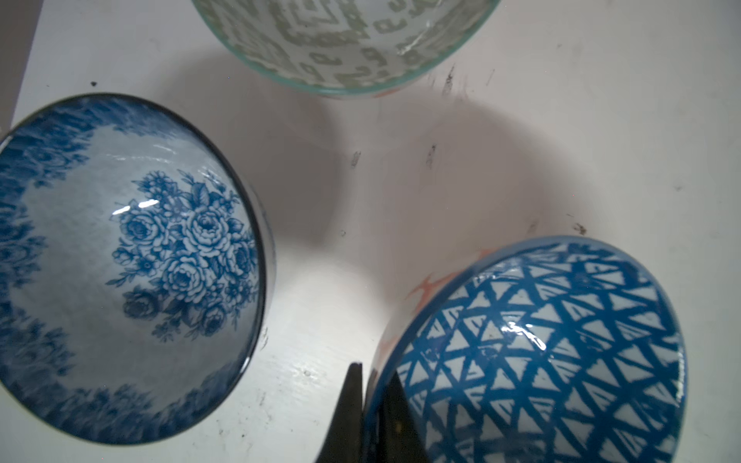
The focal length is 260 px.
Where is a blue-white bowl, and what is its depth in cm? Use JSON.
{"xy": [137, 259], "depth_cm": 13.7}
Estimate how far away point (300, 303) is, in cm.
14.5
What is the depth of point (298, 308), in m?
0.146
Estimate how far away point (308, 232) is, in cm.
14.3
